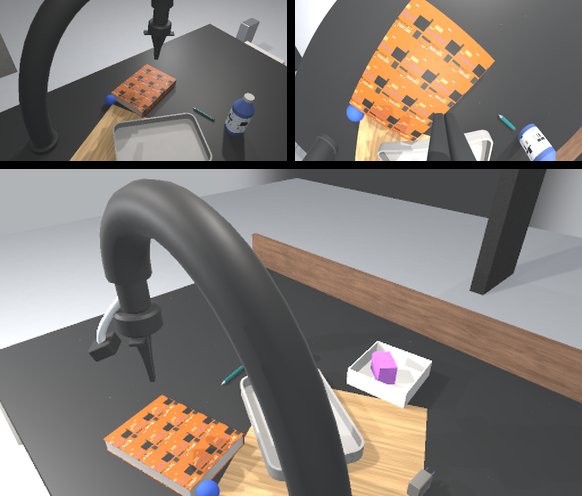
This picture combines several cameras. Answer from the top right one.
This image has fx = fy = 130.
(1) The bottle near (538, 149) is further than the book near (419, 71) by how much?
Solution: About 3.1 cm
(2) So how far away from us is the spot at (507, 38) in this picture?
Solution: About 21.0 cm
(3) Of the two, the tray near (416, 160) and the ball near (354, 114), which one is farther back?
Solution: The tray
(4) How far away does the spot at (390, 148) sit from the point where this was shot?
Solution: About 27.2 cm
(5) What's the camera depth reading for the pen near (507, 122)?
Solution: About 27.7 cm
